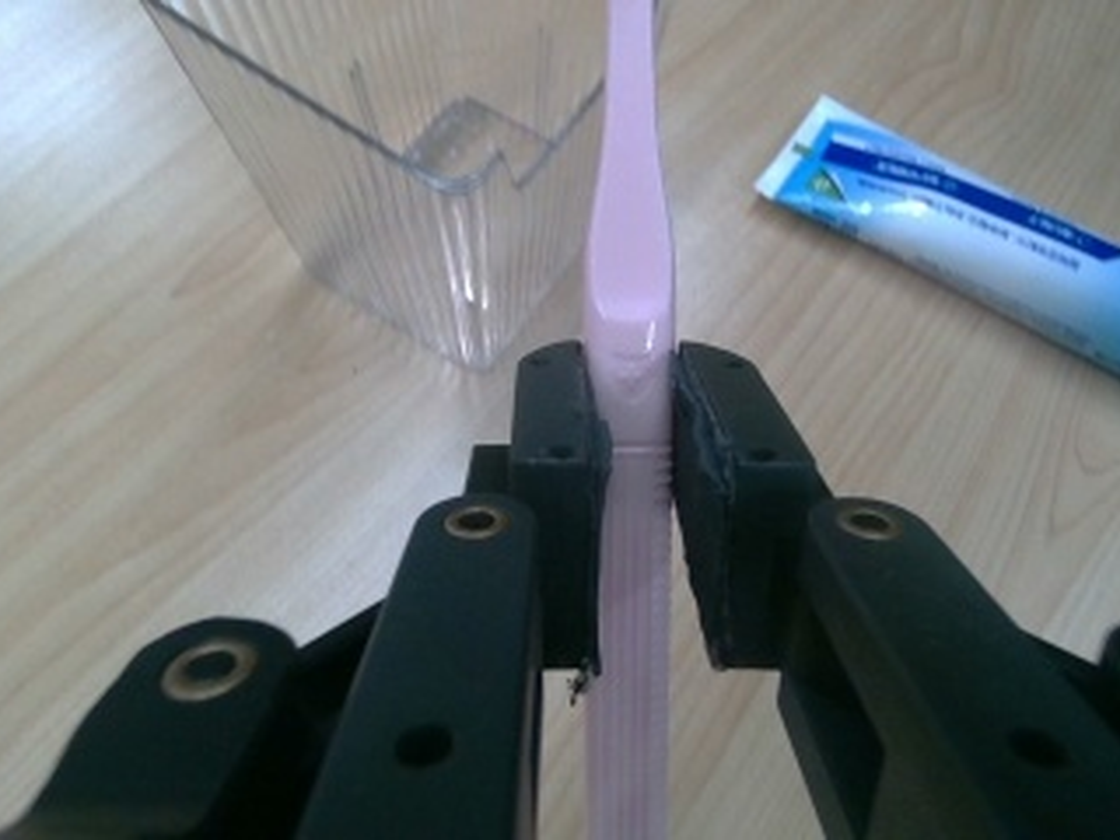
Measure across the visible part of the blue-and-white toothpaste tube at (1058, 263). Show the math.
Actual size: about 3.7 cm
Edges: (1028, 326), (1077, 225)
Size in the image = sqrt((1077 - 1028)^2 + (326 - 225)^2) = 112 px
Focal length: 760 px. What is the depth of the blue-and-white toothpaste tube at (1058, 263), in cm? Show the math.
Distance from the camera = focal length * actual size / size in the image = 760 * 3.7 / 112 = 25.1 cm
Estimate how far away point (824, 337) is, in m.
0.28
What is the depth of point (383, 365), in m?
0.26
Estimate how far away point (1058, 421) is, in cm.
27.1
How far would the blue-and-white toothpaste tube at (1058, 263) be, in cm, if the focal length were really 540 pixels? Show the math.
Distance from the camera = focal length * actual size / size in the image = 540 * 3.7 / 112 = 17.8 cm
